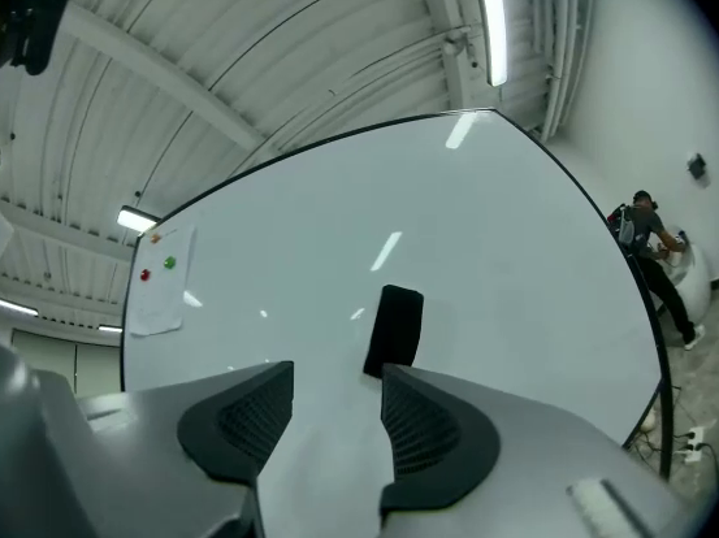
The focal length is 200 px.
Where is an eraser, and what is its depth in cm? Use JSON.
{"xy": [397, 332], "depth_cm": 20.7}
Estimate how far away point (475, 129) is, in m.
0.340
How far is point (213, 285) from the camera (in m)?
0.311
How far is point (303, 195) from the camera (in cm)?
34.5
